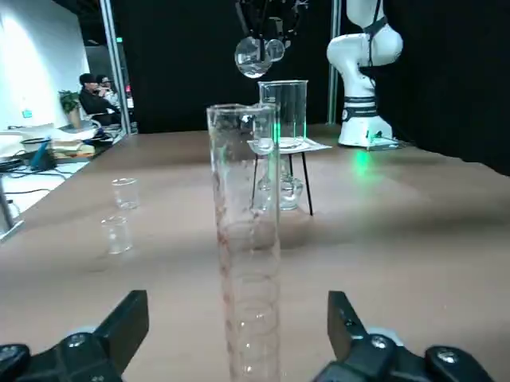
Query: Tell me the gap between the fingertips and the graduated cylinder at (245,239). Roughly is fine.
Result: Roughly 4 centimetres.
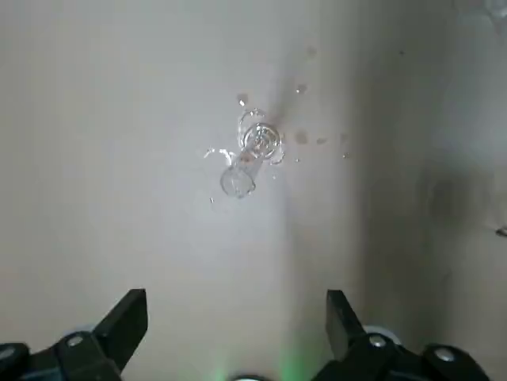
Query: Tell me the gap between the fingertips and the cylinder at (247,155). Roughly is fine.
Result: Roughly 38 centimetres.
